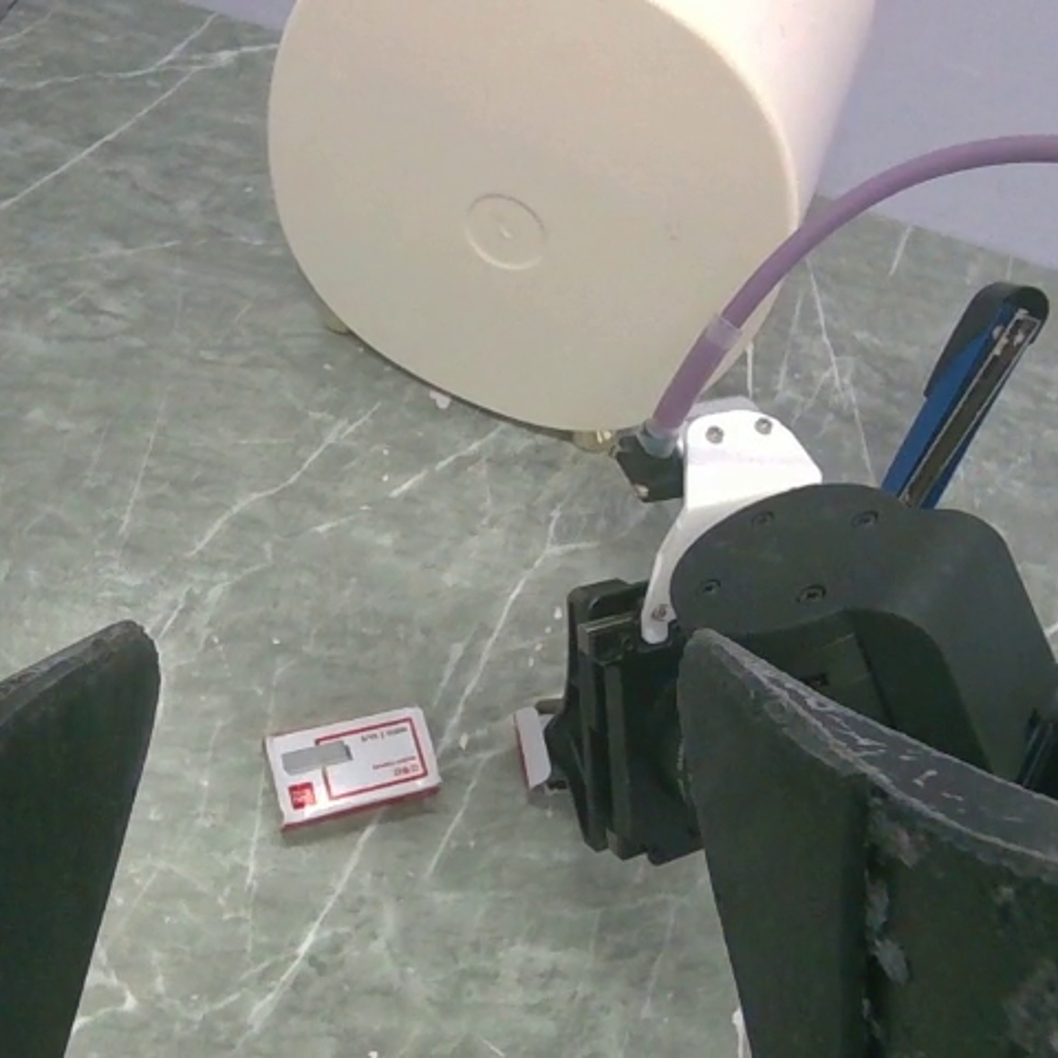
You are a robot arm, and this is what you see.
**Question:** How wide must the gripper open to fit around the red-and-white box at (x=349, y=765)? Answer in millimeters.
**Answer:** 37 millimeters

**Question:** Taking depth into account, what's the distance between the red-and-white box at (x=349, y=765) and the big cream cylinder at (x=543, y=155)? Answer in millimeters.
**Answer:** 257 millimeters

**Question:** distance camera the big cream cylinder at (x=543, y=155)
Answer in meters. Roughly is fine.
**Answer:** 0.36 meters

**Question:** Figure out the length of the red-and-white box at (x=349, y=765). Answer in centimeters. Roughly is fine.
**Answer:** 7 centimeters

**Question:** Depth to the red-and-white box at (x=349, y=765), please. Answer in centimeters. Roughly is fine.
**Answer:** 40 centimeters

